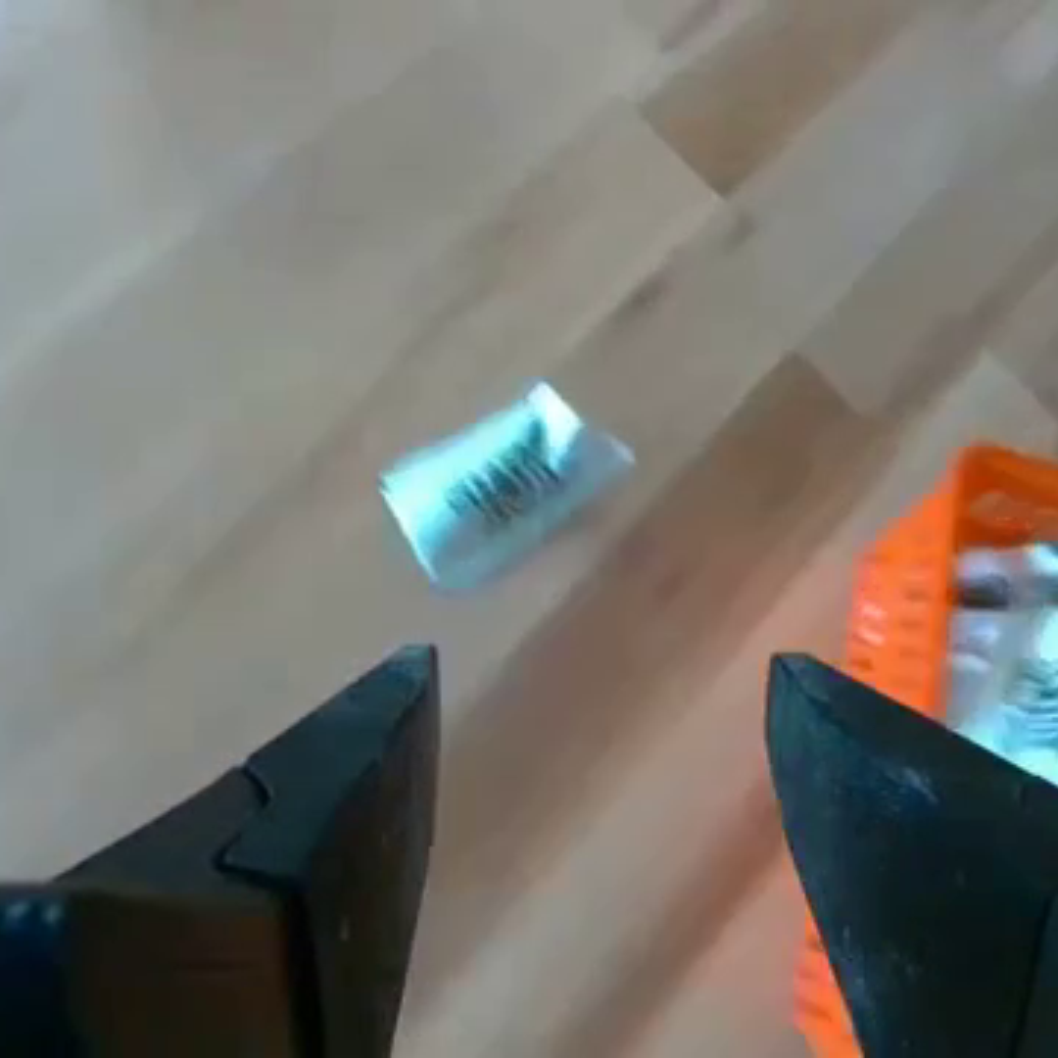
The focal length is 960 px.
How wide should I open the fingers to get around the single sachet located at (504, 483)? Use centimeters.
3.7 centimeters

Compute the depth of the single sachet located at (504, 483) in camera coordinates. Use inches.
9.6 inches

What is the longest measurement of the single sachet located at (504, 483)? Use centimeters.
6.2 centimeters

